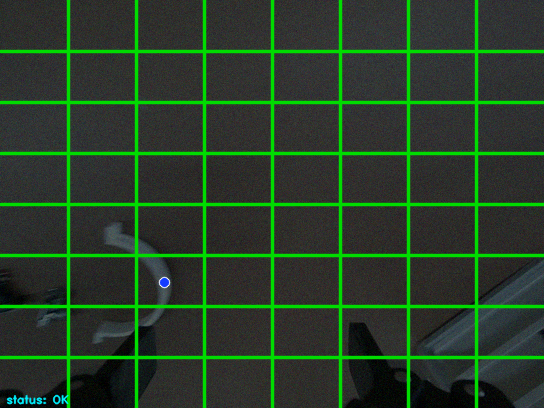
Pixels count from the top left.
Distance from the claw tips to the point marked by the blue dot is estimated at 35.2 centimetres.
